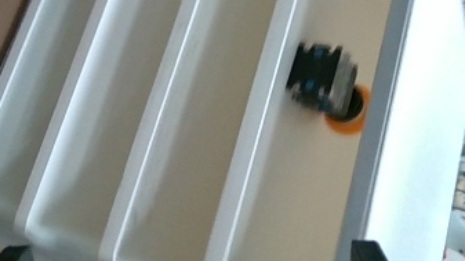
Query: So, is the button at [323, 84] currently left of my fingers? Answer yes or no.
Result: no
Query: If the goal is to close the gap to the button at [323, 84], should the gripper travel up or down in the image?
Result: up
